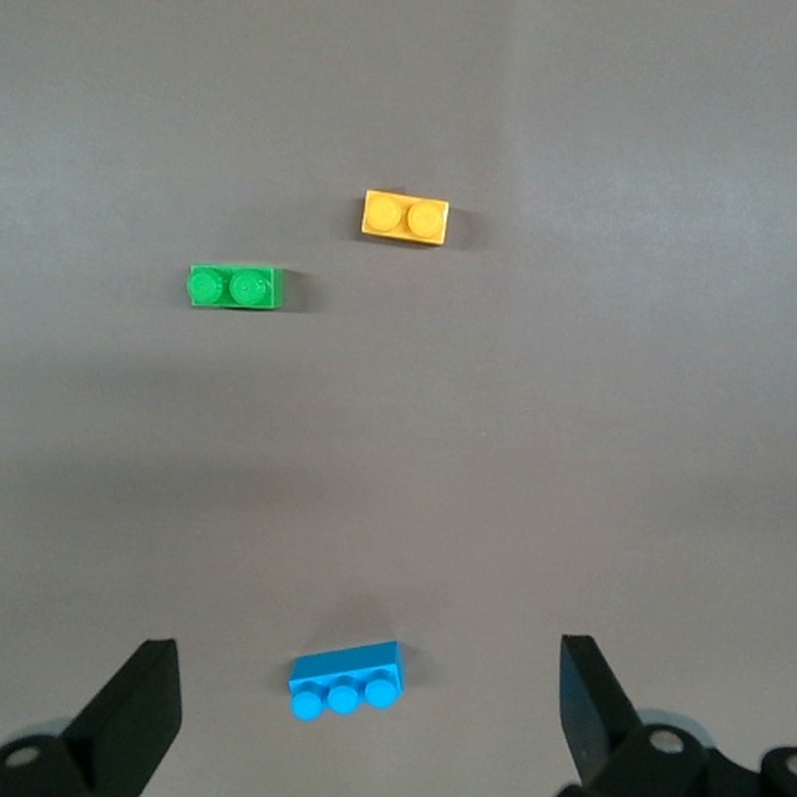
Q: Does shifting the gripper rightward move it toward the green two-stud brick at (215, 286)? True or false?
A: False.
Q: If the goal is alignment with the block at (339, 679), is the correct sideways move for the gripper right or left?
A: left
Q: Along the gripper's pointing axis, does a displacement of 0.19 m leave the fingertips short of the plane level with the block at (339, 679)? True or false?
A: True.
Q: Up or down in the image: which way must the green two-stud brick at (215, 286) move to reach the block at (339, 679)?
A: down
